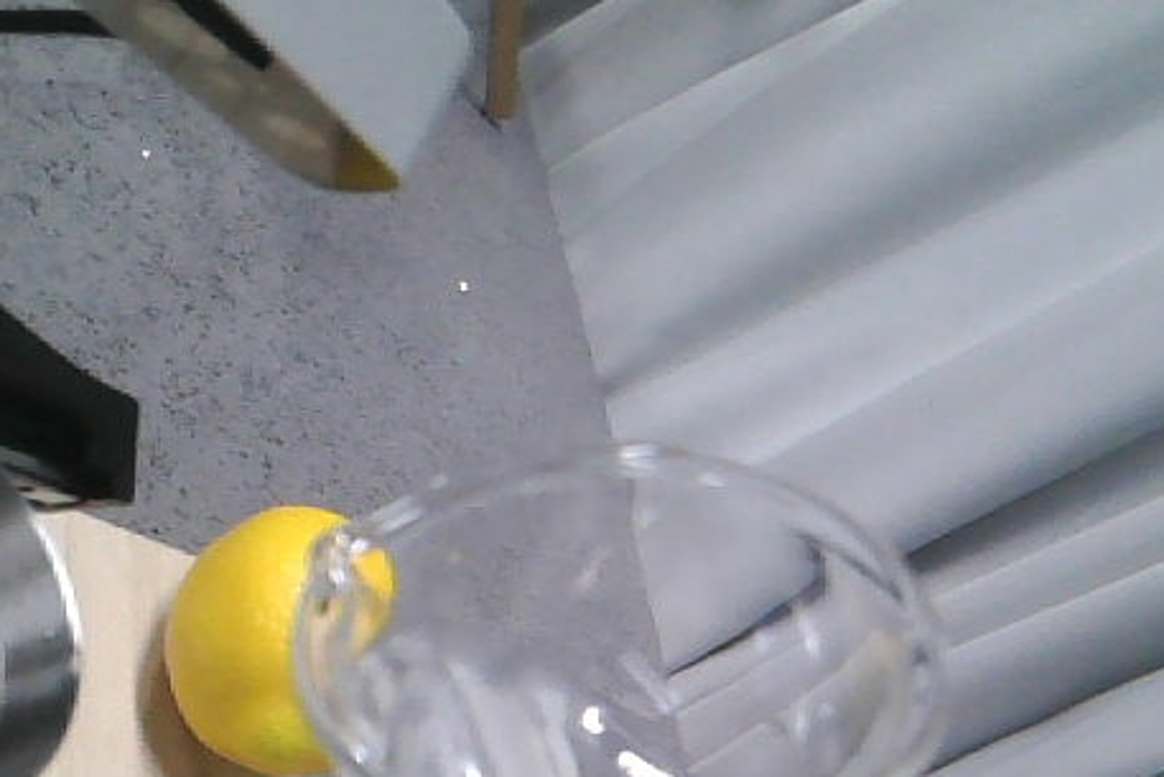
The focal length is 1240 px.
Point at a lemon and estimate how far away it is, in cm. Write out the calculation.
Pixel: (230, 627)
Endpoints: (243, 766), (259, 512)
Span in pixels = √((259 − 243)² + (766 − 512)²) = 255 px
Physical span ≈ 7.0 cm
Depth = focal length × physical span / span in pixels = 1240 × 7.0 / 255 = 34.0 cm
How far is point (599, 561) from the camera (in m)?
0.121
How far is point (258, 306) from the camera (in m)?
0.498
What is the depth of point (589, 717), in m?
0.137
